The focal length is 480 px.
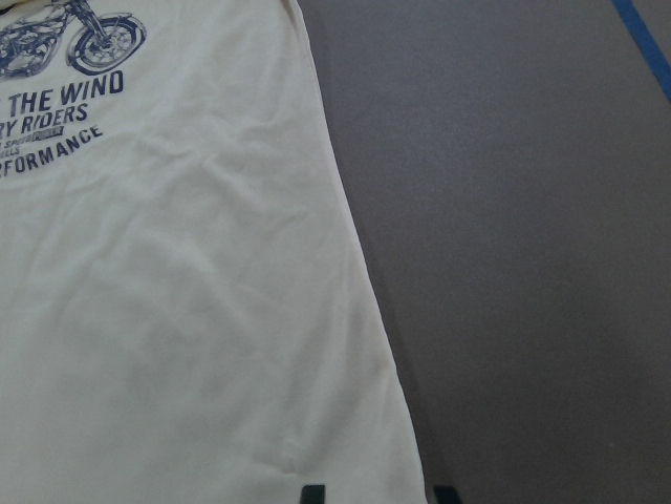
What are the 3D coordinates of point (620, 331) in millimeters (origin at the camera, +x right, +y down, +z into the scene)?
(114, 33, 195)

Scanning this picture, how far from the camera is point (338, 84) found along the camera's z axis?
0.27 m

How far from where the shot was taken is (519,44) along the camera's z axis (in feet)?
0.88

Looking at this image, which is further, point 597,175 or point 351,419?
point 597,175

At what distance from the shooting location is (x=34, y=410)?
0.680 feet

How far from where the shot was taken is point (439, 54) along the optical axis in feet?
0.89

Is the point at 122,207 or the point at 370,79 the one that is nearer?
the point at 122,207

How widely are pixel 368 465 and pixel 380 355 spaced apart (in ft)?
0.14

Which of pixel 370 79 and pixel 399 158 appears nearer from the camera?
pixel 399 158

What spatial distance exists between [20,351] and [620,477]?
0.828ft

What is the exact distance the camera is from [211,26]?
0.30 metres

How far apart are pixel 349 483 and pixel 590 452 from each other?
0.294 ft

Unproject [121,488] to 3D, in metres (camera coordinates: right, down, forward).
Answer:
(-0.084, 0.093, 0.189)

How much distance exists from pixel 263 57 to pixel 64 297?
0.558ft

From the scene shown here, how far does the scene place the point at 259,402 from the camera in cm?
19.6

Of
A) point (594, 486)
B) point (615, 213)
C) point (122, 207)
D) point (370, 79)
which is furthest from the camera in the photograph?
point (370, 79)

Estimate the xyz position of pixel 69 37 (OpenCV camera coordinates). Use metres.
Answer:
(-0.174, -0.139, 0.315)

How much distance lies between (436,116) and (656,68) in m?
0.12

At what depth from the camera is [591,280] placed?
20.5 cm

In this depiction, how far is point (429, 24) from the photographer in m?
0.28

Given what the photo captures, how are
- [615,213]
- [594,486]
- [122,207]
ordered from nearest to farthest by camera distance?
[594,486]
[615,213]
[122,207]

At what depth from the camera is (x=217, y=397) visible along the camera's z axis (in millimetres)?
200

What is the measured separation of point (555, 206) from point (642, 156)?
50 mm
